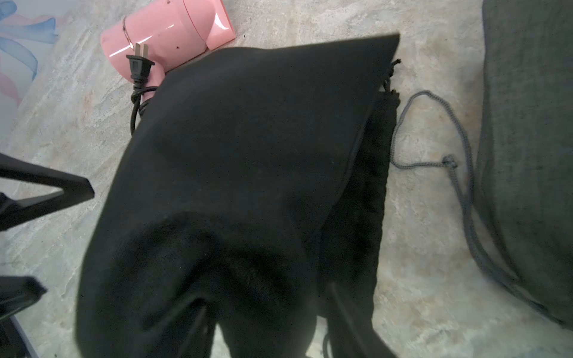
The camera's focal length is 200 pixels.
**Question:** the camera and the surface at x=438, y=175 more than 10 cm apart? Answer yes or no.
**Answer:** Yes.

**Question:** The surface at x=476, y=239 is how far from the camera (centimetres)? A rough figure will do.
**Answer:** Approx. 17 cm.

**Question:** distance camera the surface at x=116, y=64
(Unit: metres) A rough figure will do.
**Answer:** Approx. 0.24 m.

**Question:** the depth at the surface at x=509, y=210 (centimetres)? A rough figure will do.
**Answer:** Approx. 14 cm.

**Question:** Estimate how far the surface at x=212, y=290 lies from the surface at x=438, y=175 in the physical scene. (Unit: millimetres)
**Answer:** Approx. 208 mm.

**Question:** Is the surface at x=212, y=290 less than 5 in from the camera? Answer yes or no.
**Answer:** Yes.

